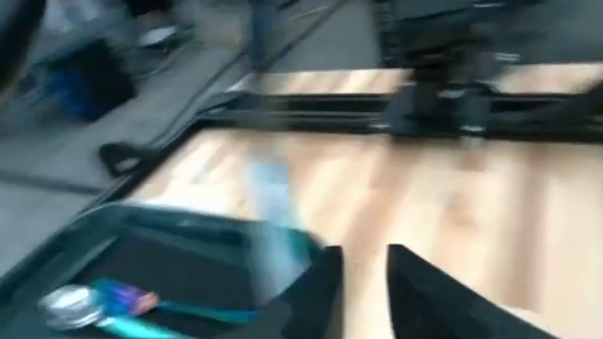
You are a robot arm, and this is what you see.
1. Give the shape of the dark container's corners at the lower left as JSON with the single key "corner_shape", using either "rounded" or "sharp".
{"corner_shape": "rounded"}
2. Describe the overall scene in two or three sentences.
A blurry view shows a light wooden work surface edged with black rails, with a dark green-rimmed container in the lower left holding a few small colorful items. Dark gripper parts intrude at the bottom, and a grey area with dark objects and cables lies beyond the rail on the left.
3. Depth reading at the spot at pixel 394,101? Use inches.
About 20.5 inches
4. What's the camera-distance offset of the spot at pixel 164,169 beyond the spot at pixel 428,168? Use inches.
About 5.8 inches
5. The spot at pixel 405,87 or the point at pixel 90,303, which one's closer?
The point at pixel 90,303
